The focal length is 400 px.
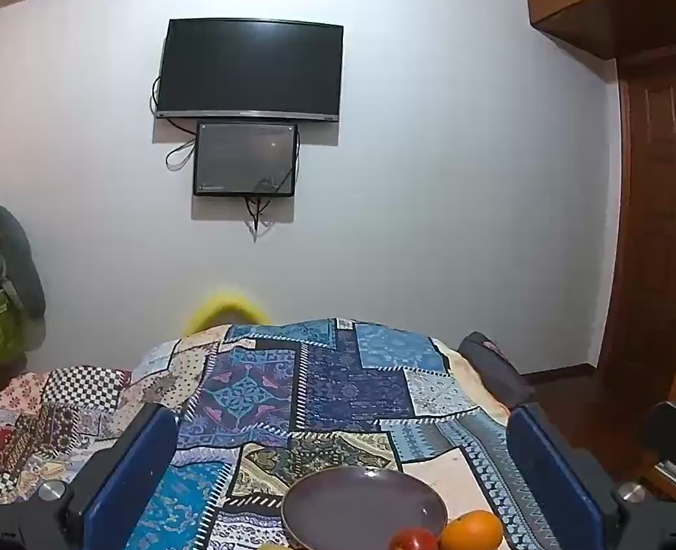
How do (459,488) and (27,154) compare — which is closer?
(459,488)

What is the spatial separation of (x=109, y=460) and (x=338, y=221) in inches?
62.44

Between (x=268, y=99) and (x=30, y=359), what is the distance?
1548 mm

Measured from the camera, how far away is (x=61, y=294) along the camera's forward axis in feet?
4.600

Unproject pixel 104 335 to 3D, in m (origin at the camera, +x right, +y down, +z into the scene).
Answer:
(-0.999, 0.248, 1.476)

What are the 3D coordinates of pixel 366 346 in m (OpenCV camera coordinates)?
(0.063, 0.157, 0.868)

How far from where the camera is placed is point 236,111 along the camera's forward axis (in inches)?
55.32

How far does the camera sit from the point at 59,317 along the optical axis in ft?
4.638

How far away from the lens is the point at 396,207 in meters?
1.692

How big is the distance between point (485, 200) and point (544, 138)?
53.5 centimetres

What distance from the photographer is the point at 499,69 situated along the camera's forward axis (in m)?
1.694

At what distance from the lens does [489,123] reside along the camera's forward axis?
172.9 cm

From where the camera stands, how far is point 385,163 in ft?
5.403

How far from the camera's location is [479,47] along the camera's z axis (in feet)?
5.425

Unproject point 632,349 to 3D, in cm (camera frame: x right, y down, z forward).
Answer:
(168.5, 41.0, 179.9)

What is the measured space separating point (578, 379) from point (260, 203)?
207.7 centimetres

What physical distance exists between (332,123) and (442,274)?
0.832 metres

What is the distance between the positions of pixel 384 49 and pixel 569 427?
198.8 centimetres

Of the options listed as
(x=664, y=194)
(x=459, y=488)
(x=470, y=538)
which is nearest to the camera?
(x=470, y=538)

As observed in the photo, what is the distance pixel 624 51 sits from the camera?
1.631 m

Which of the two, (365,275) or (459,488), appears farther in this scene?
(365,275)

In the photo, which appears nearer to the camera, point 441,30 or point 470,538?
point 470,538

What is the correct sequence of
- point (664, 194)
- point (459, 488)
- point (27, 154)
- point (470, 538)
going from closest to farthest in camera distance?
point (470, 538) < point (459, 488) < point (27, 154) < point (664, 194)
